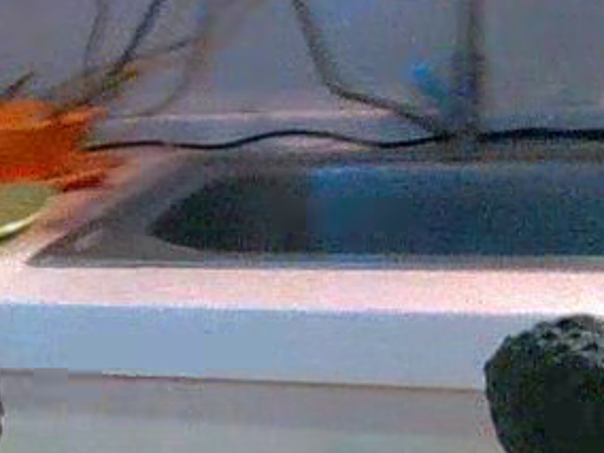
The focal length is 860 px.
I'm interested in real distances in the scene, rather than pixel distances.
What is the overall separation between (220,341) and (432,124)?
508 millimetres

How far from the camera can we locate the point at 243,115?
869 mm

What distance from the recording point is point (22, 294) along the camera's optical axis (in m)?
0.40

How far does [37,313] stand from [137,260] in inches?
3.00

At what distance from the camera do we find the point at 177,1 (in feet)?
2.78

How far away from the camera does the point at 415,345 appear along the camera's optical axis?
359 mm

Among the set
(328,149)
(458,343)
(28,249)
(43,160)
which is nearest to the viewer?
(458,343)

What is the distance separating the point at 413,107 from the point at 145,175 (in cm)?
27.2

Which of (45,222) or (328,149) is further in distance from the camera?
(328,149)

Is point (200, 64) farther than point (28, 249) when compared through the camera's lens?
Yes

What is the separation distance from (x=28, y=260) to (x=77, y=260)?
2.7 cm

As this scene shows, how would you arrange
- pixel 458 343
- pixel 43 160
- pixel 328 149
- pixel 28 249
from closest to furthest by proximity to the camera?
pixel 458 343, pixel 28 249, pixel 43 160, pixel 328 149

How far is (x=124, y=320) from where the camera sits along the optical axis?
0.38 metres

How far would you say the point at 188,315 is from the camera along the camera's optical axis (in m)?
0.37

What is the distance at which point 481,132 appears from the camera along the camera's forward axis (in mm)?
840

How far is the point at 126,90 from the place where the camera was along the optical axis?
88.1 centimetres

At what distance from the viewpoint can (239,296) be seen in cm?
38.0

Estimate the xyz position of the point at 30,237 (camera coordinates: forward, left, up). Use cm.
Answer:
(50.9, 16.5, -0.6)

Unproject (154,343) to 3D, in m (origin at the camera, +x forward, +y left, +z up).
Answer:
(0.375, 0.066, -0.052)

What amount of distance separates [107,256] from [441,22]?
47.9 cm

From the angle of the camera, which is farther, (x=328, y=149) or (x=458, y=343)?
(x=328, y=149)

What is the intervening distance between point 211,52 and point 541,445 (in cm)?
79.7

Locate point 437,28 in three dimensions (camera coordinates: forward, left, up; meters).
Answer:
(0.829, -0.122, 0.181)
